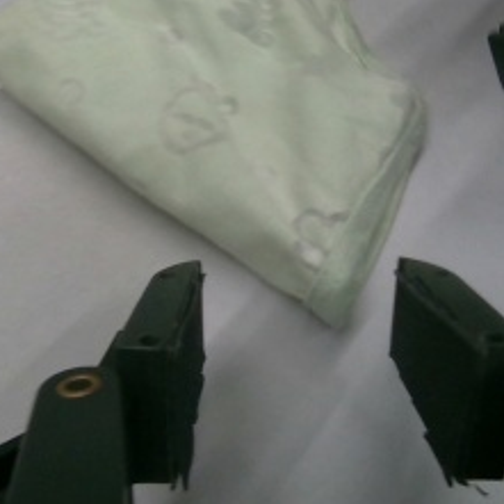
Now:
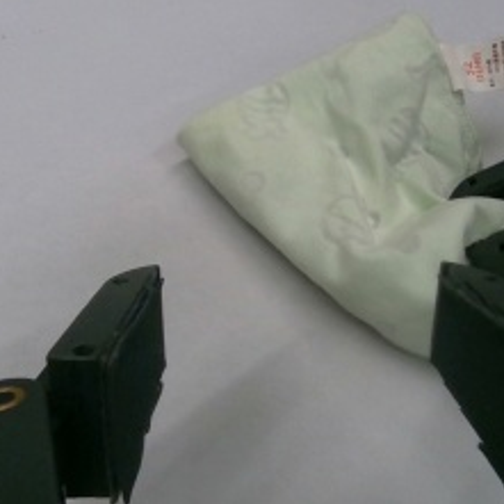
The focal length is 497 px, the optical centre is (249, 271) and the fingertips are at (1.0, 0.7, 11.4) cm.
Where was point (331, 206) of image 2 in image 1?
[170, 104]
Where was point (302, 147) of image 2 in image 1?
[124, 39]
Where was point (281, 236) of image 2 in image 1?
[113, 153]
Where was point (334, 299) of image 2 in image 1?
[180, 222]
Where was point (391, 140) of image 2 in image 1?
[231, 9]
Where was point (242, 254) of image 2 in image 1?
[67, 183]
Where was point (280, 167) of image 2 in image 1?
[101, 68]
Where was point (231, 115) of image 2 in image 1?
[29, 14]
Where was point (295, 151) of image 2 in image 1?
[116, 46]
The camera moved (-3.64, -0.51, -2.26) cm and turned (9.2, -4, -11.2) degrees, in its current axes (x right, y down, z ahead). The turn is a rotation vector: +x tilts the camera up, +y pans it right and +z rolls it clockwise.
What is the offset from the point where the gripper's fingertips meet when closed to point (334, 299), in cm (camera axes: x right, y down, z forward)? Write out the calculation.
In image 1: (180, 222)
Lens distortion: small
Without the rotation = (180, 222) rotated by (-9.2, 4, 11.2) degrees = (218, 293)
Shift in x = 218 - 334 = -116 px
Pixels from centre = 218 - 249 = -31 px
Depth = (focal length · move right - pixels from centre · move ahead) / shift = (497 · (-3.64) - (-31) · (-2.26)) / (-116) = (-1809.08 - 70.06) / (-116) = -1879.14 / (-116) = 16.2 cm
Right of the camera = (x - centre x) · depth / focal length = (334 - 249) · 16.2 / 497 = 2.8 cm
Down from the camera = (y - centre y) · depth / focal length = (299 - 271) · 16.2 / 497 = 0.9 cm
Offset = (right, down, depth) - fingertips = (2.8, 0.9, 16.2) - (1.0, 0.7, 11.4) = (1.8, 0.2, 4.8) cm
Between the fingers? no
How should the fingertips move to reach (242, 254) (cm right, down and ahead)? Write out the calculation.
In image 1: (67, 183)
Lens distortion: small
Without the rotation = (67, 183) rotated by (-9.2, 4, 11.2) degrees = (120, 235)
Shift in x = 120 - 242 = -122 px
Pixels from centre = 120 - 249 = -129 px
Depth = (focal length · move right - pixels from centre · move ahead) / shift = (497 · (-3.64) - (-129) · (-2.26)) / (-122) = (-1809.08 - 291.54) / (-122) = -2100.62 / (-122) = 17.2 cm
Right of the camera = (x - centre x) · depth / focal length = (242 - 249) · 17.2 / 497 = -0.2 cm
Down from the camera = (y - centre y) · depth / focal length = (254 - 271) · 17.2 / 497 = -0.6 cm
Offset = (right, down, depth) - fingertips = (-0.2, -0.6, 17.2) - (1.0, 0.7, 11.4) = (-1.2, -1.3, 5.8) cm
Between the fingers? no
